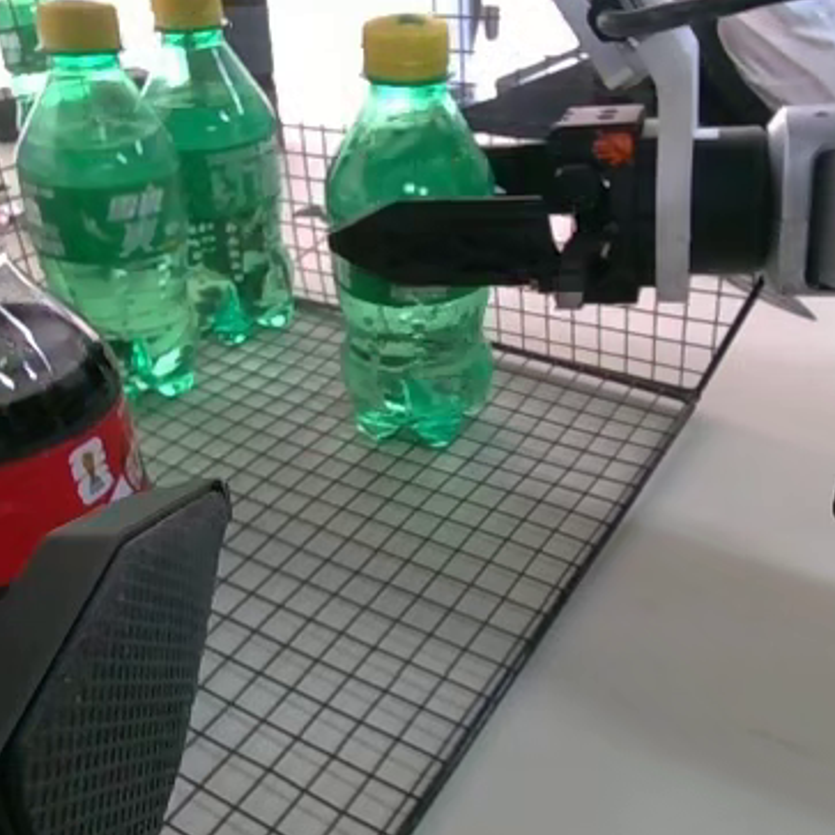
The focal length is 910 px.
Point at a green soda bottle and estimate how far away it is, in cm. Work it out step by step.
Location: (95, 152)
Opposite edges: (24, 208), (177, 190)
Apparent span = √((177 - 24)² + (208 - 190)²) = 154 px
Physical span ≈ 5.8 cm
Distance from the camera = focal length × physical span / apparent span = 910 × 5.8 / 154 = 34.3 cm
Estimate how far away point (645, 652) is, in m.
0.284
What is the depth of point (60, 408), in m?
0.208
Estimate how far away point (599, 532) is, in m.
0.334
